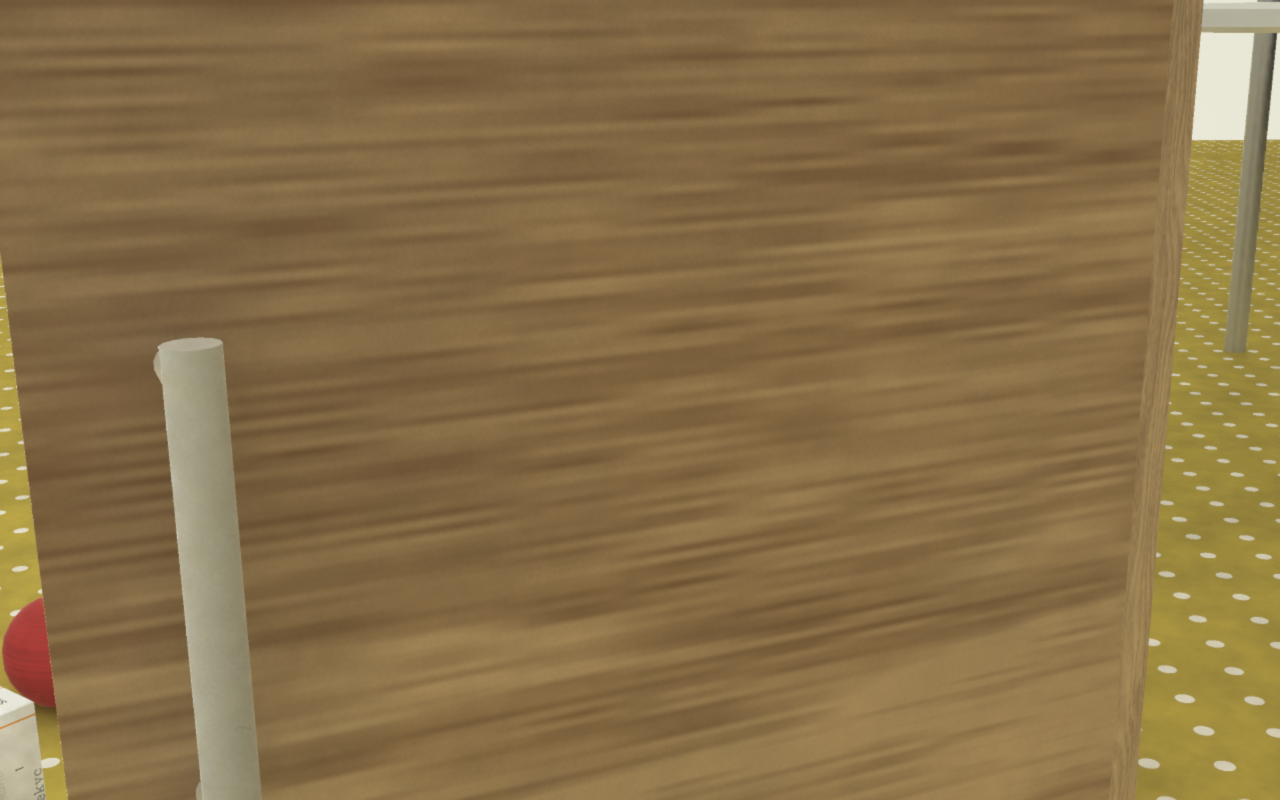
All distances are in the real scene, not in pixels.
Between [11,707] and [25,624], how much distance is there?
0.453 ft

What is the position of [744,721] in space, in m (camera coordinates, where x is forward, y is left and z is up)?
(0.368, -0.026, -0.080)

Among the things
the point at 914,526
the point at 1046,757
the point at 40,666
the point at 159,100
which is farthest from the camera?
the point at 40,666

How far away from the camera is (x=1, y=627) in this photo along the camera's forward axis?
3.765 feet

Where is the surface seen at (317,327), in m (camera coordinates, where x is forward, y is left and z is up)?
(0.301, 0.066, 0.015)

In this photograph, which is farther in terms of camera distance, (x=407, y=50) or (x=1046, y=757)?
(x=1046, y=757)

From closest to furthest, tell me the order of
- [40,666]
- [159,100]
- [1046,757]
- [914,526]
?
[159,100], [914,526], [1046,757], [40,666]

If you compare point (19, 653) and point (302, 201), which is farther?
point (19, 653)

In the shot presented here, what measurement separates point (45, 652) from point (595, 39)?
805 mm

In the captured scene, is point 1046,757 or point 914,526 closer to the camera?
point 914,526

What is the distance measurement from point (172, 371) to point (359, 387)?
5.5 centimetres

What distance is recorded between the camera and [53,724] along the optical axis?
38.99 inches

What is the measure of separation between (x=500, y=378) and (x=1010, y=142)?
0.14m

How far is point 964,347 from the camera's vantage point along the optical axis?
0.37 m

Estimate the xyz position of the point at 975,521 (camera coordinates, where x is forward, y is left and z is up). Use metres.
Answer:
(0.384, -0.088, -0.032)

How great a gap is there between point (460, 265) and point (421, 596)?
7.4 cm

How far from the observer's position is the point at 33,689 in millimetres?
982

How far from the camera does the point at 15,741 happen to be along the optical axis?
860 mm

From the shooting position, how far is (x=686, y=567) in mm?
351

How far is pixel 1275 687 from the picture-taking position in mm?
1025

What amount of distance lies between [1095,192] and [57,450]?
0.25 meters

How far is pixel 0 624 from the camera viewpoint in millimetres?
1153

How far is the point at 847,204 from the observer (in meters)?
0.34
